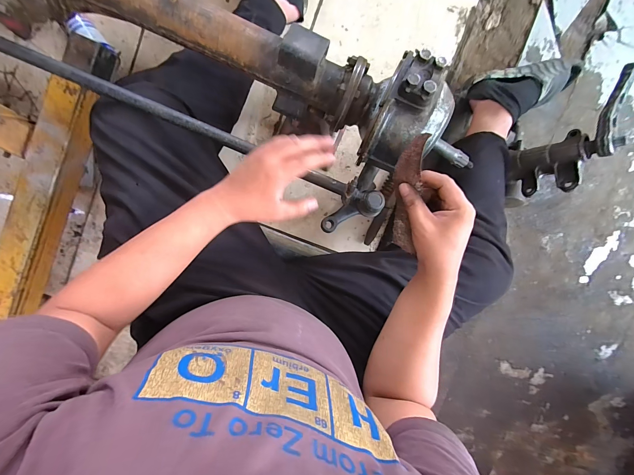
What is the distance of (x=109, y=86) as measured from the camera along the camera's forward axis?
1.390 ft

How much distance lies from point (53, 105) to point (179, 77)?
0.953 feet

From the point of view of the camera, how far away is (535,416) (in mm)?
864

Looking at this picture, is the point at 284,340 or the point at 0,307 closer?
the point at 284,340

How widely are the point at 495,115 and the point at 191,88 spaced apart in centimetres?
67.4

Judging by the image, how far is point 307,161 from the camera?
1.254 feet

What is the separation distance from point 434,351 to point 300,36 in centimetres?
51.1

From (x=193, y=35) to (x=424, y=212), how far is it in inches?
17.32

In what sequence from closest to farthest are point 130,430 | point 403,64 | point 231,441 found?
point 130,430 → point 231,441 → point 403,64

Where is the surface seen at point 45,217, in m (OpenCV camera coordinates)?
(-0.586, -0.043, 0.601)

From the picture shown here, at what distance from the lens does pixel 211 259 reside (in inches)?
16.94

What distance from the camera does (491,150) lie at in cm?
62.8

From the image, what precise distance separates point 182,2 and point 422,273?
1.743 feet

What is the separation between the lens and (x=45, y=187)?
59.2 cm

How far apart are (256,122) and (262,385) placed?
67.5cm

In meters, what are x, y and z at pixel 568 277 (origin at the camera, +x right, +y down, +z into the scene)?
(0.767, 0.122, 0.848)

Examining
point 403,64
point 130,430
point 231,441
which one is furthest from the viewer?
point 403,64

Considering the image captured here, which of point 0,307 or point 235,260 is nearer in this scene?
point 235,260

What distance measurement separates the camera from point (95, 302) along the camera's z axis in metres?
0.334

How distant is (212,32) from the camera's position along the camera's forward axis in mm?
427

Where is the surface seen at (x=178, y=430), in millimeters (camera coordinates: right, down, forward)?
(-100, 139, 201)

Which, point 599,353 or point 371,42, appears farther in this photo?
point 599,353

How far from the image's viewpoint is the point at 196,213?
371 mm
